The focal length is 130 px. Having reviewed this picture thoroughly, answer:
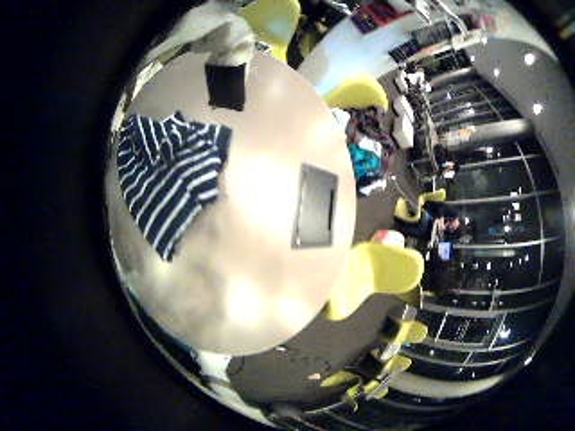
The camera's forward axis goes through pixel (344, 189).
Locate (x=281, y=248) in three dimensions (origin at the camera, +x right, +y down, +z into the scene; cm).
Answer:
(-15.6, 14.4, 29.4)

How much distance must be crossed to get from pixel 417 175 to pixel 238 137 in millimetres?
3570

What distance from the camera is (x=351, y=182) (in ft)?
1.608

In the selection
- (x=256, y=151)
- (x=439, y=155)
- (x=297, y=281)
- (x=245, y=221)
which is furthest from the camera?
(x=439, y=155)

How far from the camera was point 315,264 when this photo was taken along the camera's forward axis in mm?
351

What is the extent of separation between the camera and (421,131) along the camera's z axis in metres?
3.682

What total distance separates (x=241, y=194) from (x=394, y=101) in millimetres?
3673

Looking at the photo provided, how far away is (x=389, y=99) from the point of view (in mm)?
2796

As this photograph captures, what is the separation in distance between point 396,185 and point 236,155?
2.417 metres

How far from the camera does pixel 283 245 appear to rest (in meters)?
0.299

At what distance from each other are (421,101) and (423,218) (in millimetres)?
4733

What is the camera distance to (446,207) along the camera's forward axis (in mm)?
1690

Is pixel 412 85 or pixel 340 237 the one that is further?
pixel 412 85

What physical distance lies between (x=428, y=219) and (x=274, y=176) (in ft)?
6.773

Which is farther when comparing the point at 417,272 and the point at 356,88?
the point at 417,272

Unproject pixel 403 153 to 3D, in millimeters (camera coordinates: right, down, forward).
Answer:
(1299, -810, 2816)

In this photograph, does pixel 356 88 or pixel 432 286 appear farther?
pixel 432 286

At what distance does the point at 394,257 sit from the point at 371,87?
1.037 meters

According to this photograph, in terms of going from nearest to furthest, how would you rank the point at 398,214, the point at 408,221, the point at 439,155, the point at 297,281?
1. the point at 297,281
2. the point at 408,221
3. the point at 398,214
4. the point at 439,155

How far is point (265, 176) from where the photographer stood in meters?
0.289

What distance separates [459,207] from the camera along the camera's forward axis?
401.5 centimetres

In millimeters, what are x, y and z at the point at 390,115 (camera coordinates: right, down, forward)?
(1002, -1627, 2651)

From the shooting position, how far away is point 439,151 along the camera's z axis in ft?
8.538
